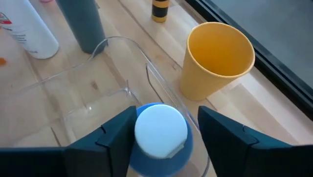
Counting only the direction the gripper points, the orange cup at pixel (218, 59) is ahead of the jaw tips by 136 mm.
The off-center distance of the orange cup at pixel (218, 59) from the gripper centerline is 82 mm to the right.
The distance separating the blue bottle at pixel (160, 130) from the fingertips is 26 mm.
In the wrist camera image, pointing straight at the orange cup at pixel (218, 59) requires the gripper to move up.
